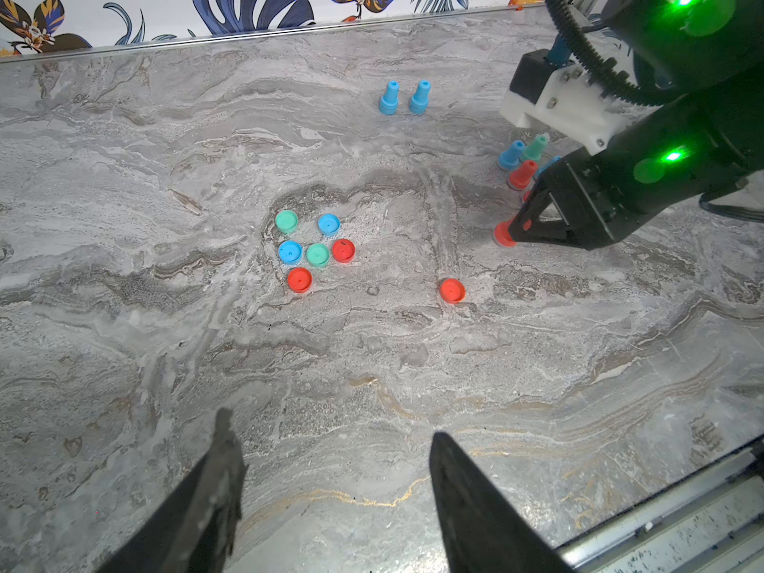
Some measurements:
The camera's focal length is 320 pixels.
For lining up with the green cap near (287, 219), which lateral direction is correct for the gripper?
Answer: Left.
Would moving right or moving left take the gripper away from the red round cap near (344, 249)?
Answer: Left.
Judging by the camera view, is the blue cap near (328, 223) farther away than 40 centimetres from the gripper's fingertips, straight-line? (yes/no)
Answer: No.
